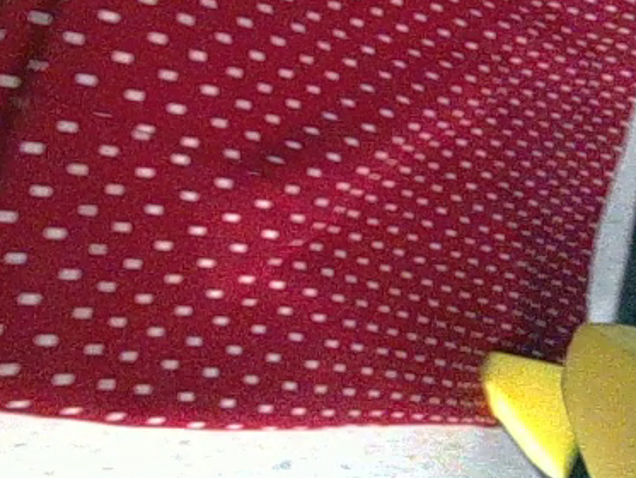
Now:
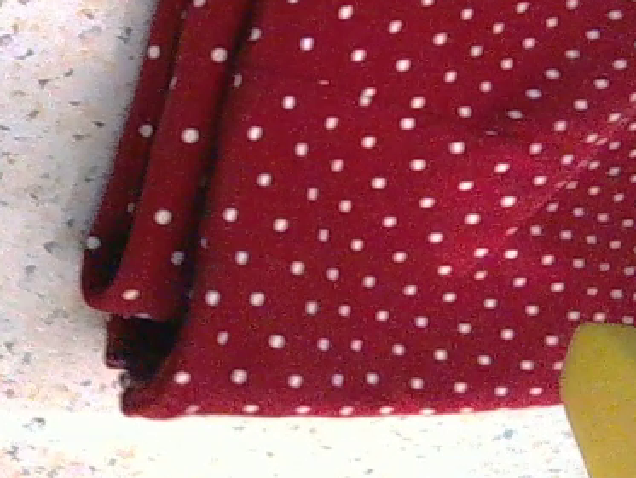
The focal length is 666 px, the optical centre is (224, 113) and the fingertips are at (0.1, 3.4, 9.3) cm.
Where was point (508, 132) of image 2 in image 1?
[271, 174]
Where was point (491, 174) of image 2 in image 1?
[256, 210]
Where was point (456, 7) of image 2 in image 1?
[224, 66]
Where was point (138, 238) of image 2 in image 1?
out of view
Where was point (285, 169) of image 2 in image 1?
[62, 185]
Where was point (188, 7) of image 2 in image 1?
out of view
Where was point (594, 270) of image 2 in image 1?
[352, 305]
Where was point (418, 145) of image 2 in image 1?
[189, 179]
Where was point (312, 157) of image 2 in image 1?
[89, 178]
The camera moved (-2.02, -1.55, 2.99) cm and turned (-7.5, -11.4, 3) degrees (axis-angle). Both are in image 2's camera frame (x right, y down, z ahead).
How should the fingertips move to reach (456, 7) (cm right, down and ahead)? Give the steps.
In image 1: (224, 66)
Lens distortion: small
Corrected for the turn = (224, 66) rotated by (7.5, 11.4, -3) degrees = (355, -29)
Parallax in x = 355 - 456 = -101 px
Pixels from centre = 355 - 224 = 131 px
Depth = (focal length × move right - pixels from centre × move ahead) / parallax = (666 × (-2.02) - 131 × 2.99) / (-101) = (-1345.32 - 391.69) / (-101) = -1737.01 / (-101) = 17.2 cm
Right of the camera = (x - centre x) × depth / focal length = (456 - 224) × 17.2 / 666 = 6.0 cm
Down from the camera = (y - centre y) × depth / focal length = (7 - 113) × 17.2 / 666 = -2.7 cm
From the fingertips = (right, down, depth) - fingertips = (6.0, -2.7, 17.2) - (0.1, 3.4, 9.3) = (5.9, -6.1, 7.9) cm
Would closing now pinch that exact spot? no
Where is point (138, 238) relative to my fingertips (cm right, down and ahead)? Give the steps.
In image 1: out of view, so can't triangulate
Depth by eye ≈ 14.1 cm
Right of the camera = (x - centre x) × depth / focal length = (138 - 224) × 14.1 / 666 = -1.8 cm
Down from the camera = (y - centre y) × depth / focal length = (238 - 113) × 14.1 / 666 = 2.6 cm
From the fingertips = (right, down, depth) - fingertips = (-1.8, 2.6, 14.1) - (0.1, 3.4, 9.3) = (-1.9, -0.8, 4.8) cm
Would closing now pinch that exact spot? no
